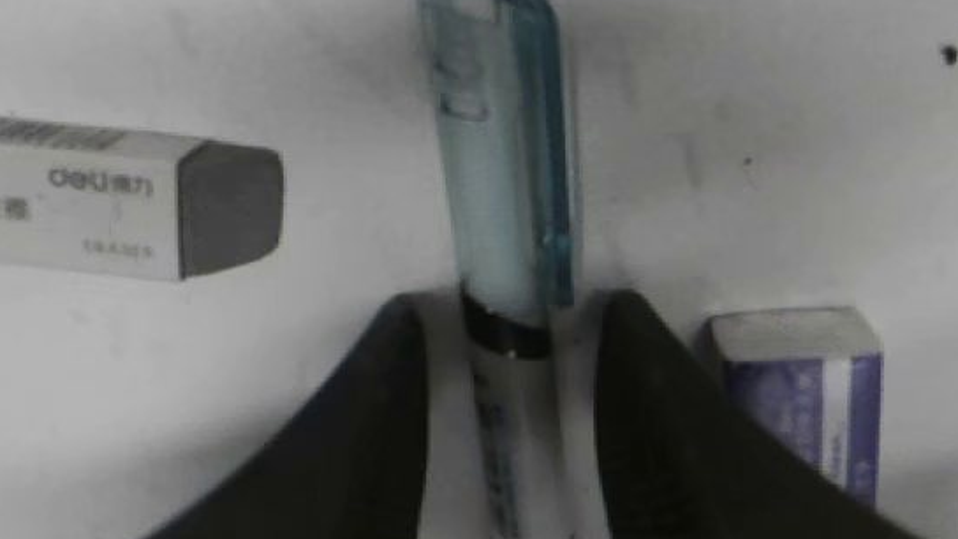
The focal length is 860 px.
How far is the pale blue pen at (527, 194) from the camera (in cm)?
11.0
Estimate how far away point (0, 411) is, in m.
0.126
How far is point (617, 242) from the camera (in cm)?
11.3
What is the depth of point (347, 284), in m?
0.116
